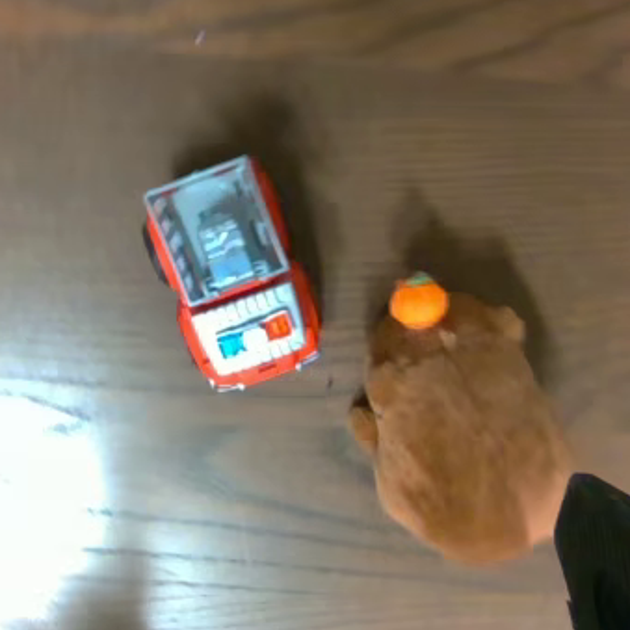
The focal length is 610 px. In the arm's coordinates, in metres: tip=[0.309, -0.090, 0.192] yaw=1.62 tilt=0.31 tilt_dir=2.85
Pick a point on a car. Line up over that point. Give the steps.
Car: at (214, 233)
Where the gripper would land: (223, 342)
Gap right in the image ≈ -0.003 m
Gap up in the image ≈ 0.041 m
Image right, in the arm's axes = (cos(yaw), sin(yaw)) = (cos(1.62), sin(1.62)) = (-0.049, 0.999)
Image up, in the arm's axes = (-sin(yaw), cos(yaw)) = (-0.999, -0.049)
Move = gap right × image right + gap up × image up = -0.003 × (-0.049, 0.999) + 0.041 × (-0.999, -0.049) = (-0.041, -0.005) m
Goal = tip + move = (0.309, -0.090) + (-0.041, -0.005) = (0.268, -0.095) m
Length of the move = √((-0.041)² + (-0.005)²) = 0.041 m
Lined up already (within 0.02 m)? 0.041 ≥ 0.02, so no
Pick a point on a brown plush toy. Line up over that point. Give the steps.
Brown plush toy: at (454, 422)
Where the gripper would land: (223, 342)
Gap right in the image ≈ 0.090 m
Gap up in the image ≈ -0.032 m
Image right, in the arm's axes = (cos(yaw), sin(yaw)) = (cos(1.62), sin(1.62)) = (-0.049, 0.999)
Image up, in the arm's axes = (-sin(yaw), cos(yaw)) = (-0.999, -0.049)
Move = gap right × image right + gap up × image up = 0.090 × (-0.049, 0.999) + (-0.032) × (-0.999, -0.049) = (0.028, 0.091) m
Goal = tip + move = (0.309, -0.090) + (0.028, 0.091) = (0.337, 0.001) m
Length of the move = √(0.028² + 0.091²) = 0.095 m
Lined up already (within 0.02 m)? 0.095 ≥ 0.02, so no
